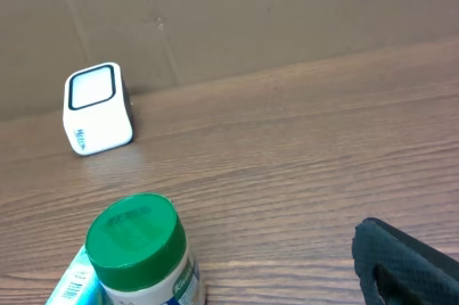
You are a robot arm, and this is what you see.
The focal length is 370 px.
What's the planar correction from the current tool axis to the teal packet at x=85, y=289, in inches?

left by 2.6, down by 6.3

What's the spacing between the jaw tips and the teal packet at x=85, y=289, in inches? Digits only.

8.1

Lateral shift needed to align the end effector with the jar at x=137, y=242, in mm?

left by 27

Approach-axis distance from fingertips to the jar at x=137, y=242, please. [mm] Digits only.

106

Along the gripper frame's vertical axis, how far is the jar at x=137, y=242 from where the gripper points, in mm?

down by 112

